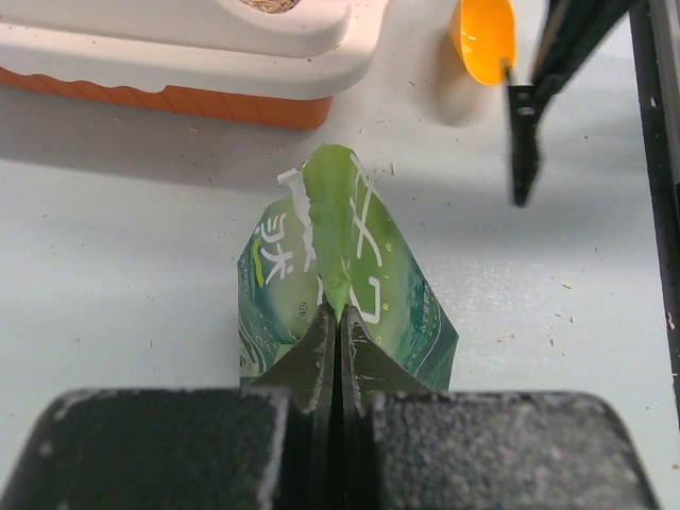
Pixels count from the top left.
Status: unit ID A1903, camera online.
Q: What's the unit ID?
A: The unit ID is A1903.
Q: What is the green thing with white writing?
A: A crumpled plastic bag or wrapper
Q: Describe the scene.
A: A dark gripper is holding a green plastic wrapper over a pale surface scattered with small bits. A white and orange tub sits at the top left, with a small yellow-orange plastic object at the top right. A blurry dark object reaches in from the upper right.
Q: Is the camera more than 90 cm away from the yellow-orange plastic scoop at 483,36?
A: no
Q: Compute the norm of the vector from the surface at 592,340 to the yellow-orange plastic scoop at 483,36.
A: approximately 28 cm
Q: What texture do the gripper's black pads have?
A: Speckled and grainy
